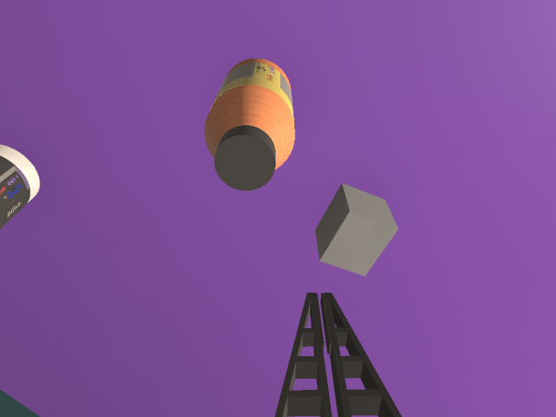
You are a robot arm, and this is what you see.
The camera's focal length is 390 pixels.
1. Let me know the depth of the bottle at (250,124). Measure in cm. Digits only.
19.8
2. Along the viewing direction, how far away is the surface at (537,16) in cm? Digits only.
26.6
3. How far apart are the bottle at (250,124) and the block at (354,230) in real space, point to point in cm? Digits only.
14.2
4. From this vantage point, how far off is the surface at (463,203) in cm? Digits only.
34.4
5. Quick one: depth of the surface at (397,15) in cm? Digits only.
26.6
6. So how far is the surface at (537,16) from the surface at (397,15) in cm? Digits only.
9.5
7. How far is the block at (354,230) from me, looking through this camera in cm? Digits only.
30.5
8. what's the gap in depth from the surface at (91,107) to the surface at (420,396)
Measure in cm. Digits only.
19.5
